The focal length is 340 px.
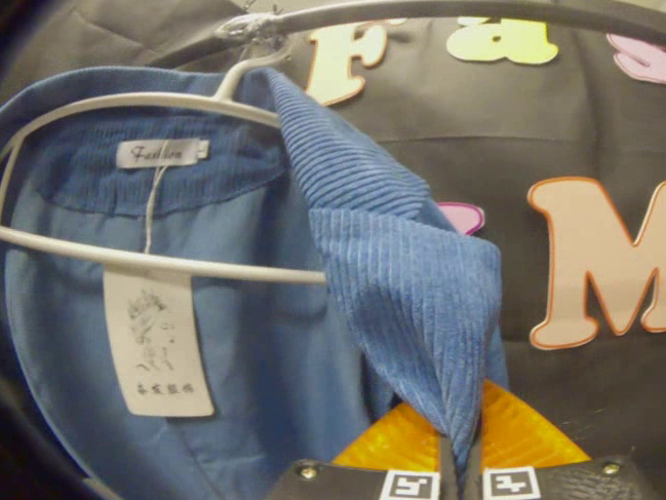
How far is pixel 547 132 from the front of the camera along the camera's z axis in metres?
0.425

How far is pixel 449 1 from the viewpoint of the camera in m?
0.143

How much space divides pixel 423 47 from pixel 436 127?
257mm

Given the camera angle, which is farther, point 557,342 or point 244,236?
point 557,342

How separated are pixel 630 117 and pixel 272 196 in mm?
618

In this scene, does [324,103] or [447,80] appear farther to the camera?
[324,103]

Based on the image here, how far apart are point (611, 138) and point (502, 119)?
0.201m

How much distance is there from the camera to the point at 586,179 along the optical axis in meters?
0.388

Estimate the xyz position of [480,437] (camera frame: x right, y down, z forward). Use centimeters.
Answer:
(3.8, 6.6, 7.7)

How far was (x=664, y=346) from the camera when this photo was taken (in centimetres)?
30.3

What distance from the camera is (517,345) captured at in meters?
0.430

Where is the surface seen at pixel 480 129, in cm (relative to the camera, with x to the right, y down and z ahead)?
(23.5, -23.5, 47.9)

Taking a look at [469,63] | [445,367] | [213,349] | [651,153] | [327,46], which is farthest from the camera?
[327,46]

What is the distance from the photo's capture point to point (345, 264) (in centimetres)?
10.2

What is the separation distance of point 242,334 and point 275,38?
8.30 inches

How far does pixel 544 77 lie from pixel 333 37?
0.507 m

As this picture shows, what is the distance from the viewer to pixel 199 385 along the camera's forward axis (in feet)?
0.473

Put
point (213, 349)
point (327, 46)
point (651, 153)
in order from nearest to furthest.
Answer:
1. point (213, 349)
2. point (651, 153)
3. point (327, 46)

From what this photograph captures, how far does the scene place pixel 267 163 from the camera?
175 mm

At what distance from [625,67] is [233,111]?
0.749 metres

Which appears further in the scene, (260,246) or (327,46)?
(327,46)

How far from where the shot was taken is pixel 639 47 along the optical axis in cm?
35.3

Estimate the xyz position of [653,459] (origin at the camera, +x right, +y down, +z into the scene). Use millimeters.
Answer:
(512, 472, 256)
